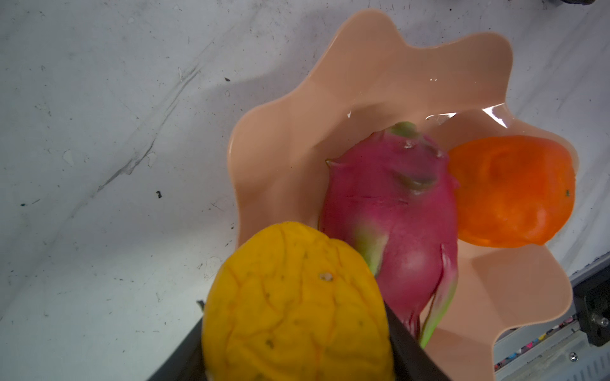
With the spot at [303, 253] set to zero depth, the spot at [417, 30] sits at 12.4 cm.
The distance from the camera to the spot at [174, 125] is 16.9 cm.
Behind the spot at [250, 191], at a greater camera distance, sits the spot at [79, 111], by 2.8 cm.
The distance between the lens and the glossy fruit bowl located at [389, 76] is 15.5 cm.
